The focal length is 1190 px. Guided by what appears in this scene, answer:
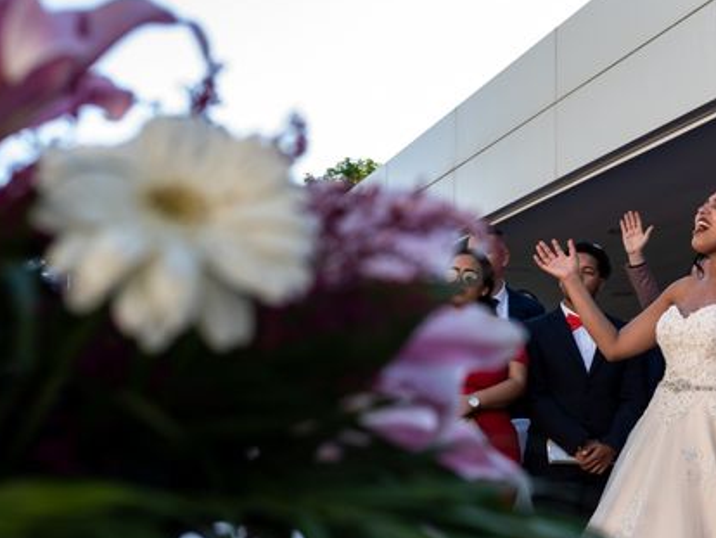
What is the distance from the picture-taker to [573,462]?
5959 millimetres

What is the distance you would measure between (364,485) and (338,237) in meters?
0.15

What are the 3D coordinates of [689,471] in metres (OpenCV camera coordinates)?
(1.48, 0.90, 5.32)

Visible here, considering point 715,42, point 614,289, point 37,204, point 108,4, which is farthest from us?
point 614,289

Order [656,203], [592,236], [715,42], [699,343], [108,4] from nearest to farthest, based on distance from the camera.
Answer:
[108,4] → [699,343] → [715,42] → [656,203] → [592,236]

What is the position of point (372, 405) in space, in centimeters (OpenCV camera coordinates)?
(1, 8, 72)

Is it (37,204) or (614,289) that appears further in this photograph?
(614,289)

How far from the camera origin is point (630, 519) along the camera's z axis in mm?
5410

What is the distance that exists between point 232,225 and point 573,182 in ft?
44.5

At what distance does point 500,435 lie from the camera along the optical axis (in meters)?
5.69

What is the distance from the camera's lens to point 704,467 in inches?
208

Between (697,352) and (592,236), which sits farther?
(592,236)

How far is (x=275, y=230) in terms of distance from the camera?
619 millimetres

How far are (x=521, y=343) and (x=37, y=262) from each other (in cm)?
30

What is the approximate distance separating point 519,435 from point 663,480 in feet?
2.80

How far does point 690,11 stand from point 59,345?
37.0ft

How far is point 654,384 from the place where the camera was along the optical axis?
637cm

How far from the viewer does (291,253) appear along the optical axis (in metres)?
0.61

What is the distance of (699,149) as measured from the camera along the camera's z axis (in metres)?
11.9

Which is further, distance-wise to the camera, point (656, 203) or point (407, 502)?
point (656, 203)

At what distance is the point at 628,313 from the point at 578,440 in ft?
52.8

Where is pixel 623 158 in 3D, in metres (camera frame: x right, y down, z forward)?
(2.79, -1.16, 12.62)

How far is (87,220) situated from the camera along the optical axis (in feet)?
1.99
